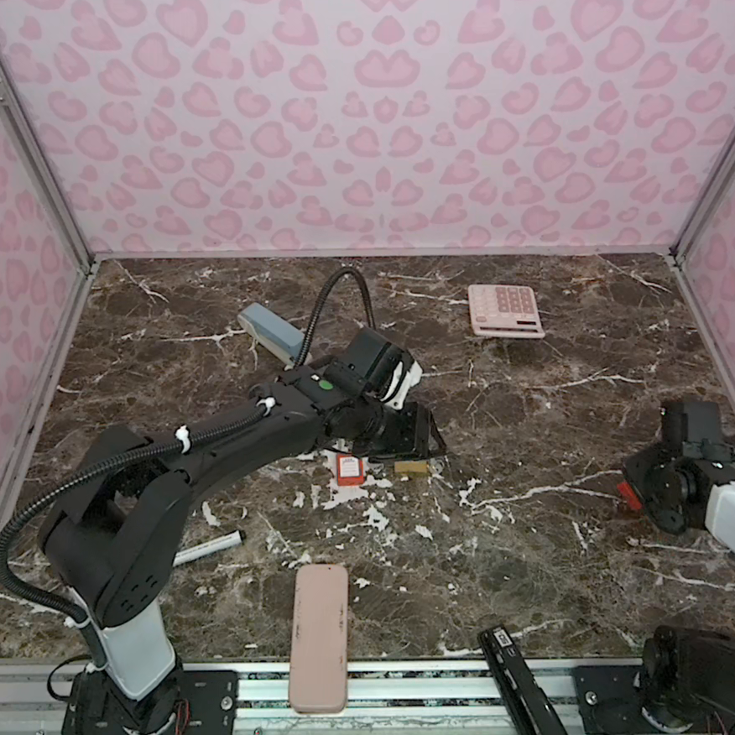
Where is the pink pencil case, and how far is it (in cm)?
(320, 588), 81.8 cm
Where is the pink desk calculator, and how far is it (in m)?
(497, 310), 1.114 m
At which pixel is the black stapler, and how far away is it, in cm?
(537, 717), 69.4 cm
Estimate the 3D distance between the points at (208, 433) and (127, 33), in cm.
68.5
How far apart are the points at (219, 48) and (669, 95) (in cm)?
71.9
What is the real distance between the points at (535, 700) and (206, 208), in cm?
92.5
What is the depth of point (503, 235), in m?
1.242
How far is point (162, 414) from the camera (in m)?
1.008
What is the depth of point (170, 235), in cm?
123.6
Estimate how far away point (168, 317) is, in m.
1.141
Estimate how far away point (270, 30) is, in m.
0.936
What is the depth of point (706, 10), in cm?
91.2
